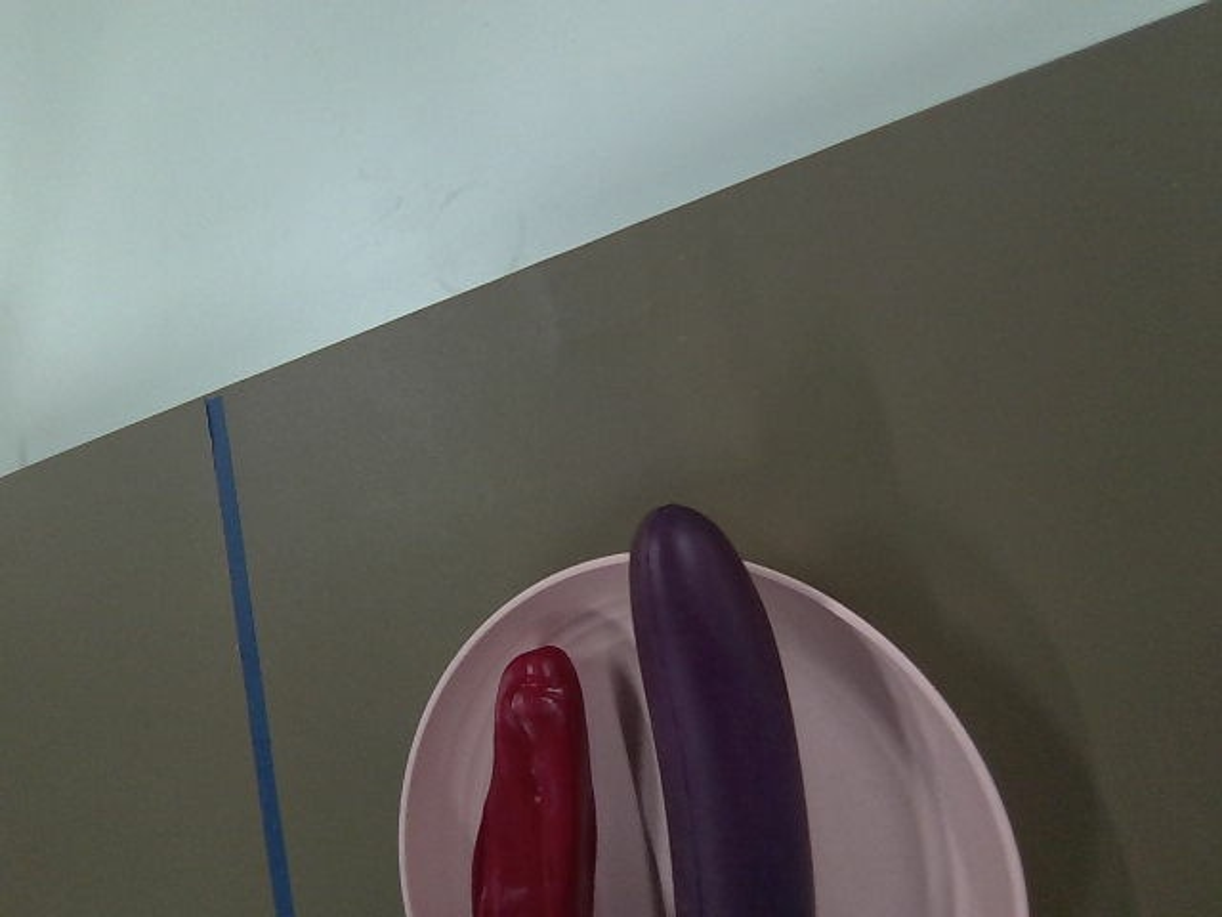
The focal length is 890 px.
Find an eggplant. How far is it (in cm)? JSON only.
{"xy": [707, 644], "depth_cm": 23.8}
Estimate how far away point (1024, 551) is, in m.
0.26
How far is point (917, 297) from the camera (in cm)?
27.5
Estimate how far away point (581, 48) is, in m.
0.44
